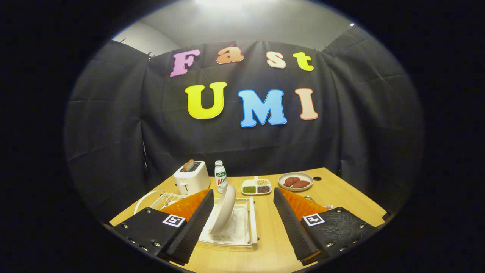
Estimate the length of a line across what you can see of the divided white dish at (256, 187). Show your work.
True size ≈ 14.7 cm
Edge pixels: (241, 186), (271, 185)
Size in pixels = sqrt((271 - 241)^2 + (186 - 185)^2) = 30 px
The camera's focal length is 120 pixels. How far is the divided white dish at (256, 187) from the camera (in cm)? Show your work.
Depth = focal length * true size / size in pixels = 120 * 14.7 / 30 = 58.8 cm
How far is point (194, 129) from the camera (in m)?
0.834
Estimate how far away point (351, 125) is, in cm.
73.7
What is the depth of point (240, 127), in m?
0.864
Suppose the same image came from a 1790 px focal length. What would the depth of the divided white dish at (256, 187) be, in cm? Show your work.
Depth = focal length * true size / size in pixels = 1790 * 14.7 / 30 = 877.1 cm
